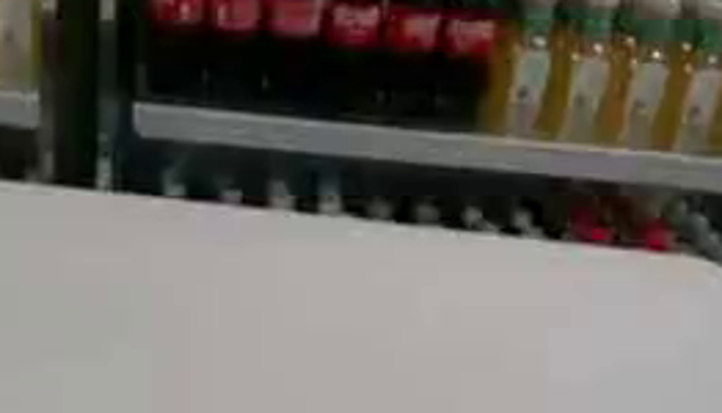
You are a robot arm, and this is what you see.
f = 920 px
Estimate the distance between the camera and the spot at pixel (563, 6).
=> 119.5 cm
Tell me how far it is between the spot at pixel (599, 4) and the spot at pixel (301, 31).
=> 36.1 cm
Which is farther from the spot the photo was taken from, the spot at pixel (155, 334) or the spot at pixel (599, 4)?
=> The spot at pixel (599, 4)
which one closer to camera, the spot at pixel (301, 31) or the spot at pixel (593, 268)?
=> The spot at pixel (593, 268)
Please tell me the depth of the spot at pixel (538, 268) as seen from the camera.
=> 61.5 cm
Say the depth of the spot at pixel (4, 359).
=> 40.5 cm
what's the real distance the spot at pixel (538, 268) to the spot at pixel (4, 359)
=> 35.2 cm
